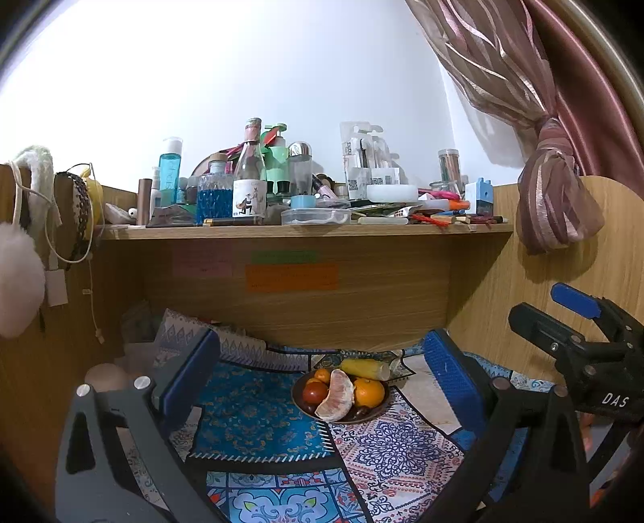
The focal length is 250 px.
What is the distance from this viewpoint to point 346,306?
0.576 meters

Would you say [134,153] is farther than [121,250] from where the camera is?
Yes

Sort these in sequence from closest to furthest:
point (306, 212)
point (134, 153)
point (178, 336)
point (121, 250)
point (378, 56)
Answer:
point (306, 212), point (178, 336), point (121, 250), point (134, 153), point (378, 56)

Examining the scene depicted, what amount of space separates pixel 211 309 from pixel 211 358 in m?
0.481

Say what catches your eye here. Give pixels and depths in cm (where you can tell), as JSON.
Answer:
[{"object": "corn cob", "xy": [364, 368], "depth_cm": 42.2}, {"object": "blue glass bottle", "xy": [214, 197]}, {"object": "wooden shelf", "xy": [306, 231], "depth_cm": 32.0}, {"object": "clear labelled bottle", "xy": [250, 177]}, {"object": "smaller orange", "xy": [323, 375], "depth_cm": 48.1}, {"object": "patchwork cloth", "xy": [387, 455], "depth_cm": 27.8}]

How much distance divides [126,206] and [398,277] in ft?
2.111

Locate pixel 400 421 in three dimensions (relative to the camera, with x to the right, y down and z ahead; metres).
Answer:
(0.141, 0.292, 0.361)

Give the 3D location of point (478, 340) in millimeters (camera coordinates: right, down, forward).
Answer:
(378, 197, 489)

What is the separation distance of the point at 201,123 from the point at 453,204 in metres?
0.582

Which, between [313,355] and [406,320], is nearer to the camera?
[313,355]

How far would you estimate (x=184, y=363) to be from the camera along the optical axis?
74 mm

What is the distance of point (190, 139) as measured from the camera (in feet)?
1.566

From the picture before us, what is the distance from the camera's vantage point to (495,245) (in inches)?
17.46

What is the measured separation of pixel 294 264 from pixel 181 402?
0.481 meters

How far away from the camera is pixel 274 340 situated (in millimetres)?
555

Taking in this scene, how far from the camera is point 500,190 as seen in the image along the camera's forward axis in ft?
1.354

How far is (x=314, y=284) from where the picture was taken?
556mm

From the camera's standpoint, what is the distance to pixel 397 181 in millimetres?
502
